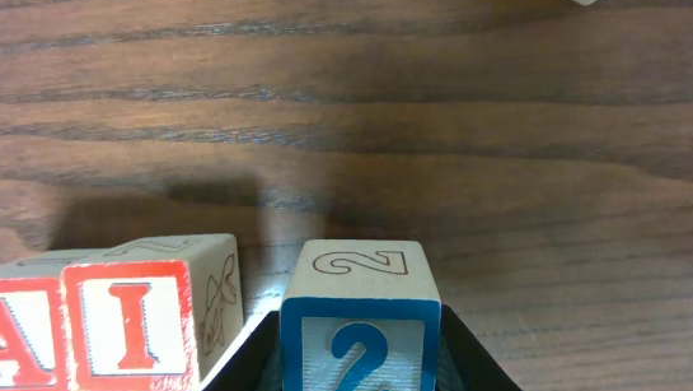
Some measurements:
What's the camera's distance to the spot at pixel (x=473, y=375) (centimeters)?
The camera is 6.6 cm from the spot at pixel (x=473, y=375).

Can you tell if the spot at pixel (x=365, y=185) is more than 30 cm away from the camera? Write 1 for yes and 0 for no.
0

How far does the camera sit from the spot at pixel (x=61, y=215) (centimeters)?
12.3 cm, roughly.

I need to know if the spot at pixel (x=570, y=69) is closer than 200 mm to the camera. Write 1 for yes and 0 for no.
1

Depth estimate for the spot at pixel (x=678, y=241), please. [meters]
About 0.110 m from the camera.

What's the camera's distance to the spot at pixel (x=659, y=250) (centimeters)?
Maybe 11.0 cm.

